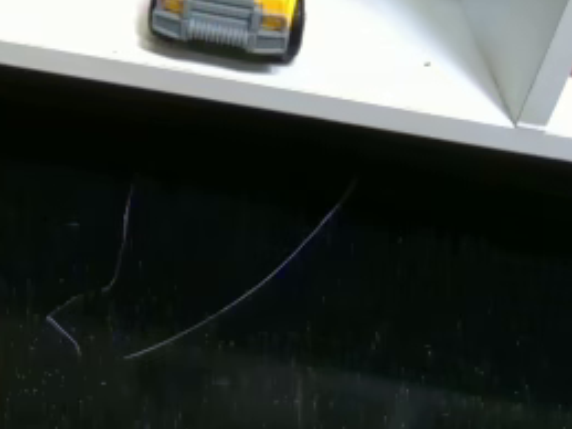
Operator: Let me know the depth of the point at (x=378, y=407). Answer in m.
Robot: 0.296 m or so.
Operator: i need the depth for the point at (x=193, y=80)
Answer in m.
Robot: Its depth is about 0.294 m.
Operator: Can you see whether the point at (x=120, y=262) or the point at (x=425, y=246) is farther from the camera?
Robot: The point at (x=425, y=246) lies farther out.
